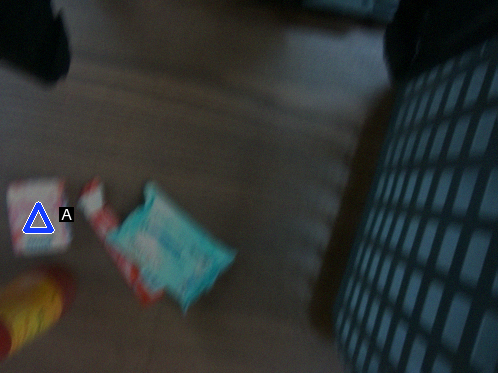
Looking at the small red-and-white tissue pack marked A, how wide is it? 5.9 cm
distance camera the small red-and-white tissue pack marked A 35.5 cm
